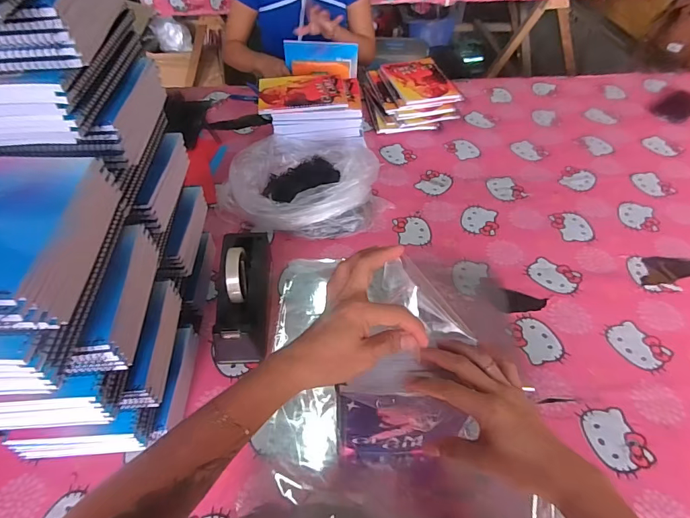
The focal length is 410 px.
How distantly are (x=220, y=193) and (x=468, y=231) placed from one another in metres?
0.537

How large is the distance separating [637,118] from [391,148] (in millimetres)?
664

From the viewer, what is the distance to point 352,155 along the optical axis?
0.791 metres

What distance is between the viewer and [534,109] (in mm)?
1137

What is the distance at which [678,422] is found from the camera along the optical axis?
61.6cm

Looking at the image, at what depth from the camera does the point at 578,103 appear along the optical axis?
115.0 cm

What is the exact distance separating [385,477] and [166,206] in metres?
0.467

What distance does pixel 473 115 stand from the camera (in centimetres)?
111.6

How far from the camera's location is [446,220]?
86.0 cm

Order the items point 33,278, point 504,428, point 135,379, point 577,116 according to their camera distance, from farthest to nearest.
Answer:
point 577,116
point 135,379
point 504,428
point 33,278

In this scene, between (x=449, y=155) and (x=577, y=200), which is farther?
(x=449, y=155)

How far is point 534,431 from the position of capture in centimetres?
38.0

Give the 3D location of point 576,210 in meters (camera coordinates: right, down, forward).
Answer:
(0.490, -0.108, 0.888)

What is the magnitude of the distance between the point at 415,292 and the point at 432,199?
47.8cm

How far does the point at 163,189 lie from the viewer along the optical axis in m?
0.522

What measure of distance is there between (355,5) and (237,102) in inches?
18.77

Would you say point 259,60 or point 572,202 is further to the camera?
point 259,60

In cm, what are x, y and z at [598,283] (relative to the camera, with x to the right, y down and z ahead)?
(45.2, 4.0, 76.0)

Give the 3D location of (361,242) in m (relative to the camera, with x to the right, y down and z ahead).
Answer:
(0.031, -0.037, 0.836)

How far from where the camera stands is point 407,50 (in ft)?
8.016

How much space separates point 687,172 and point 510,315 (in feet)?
2.106

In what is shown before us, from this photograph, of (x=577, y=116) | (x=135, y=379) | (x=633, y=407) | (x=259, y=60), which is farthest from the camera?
(x=259, y=60)

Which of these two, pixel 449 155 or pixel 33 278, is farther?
pixel 449 155
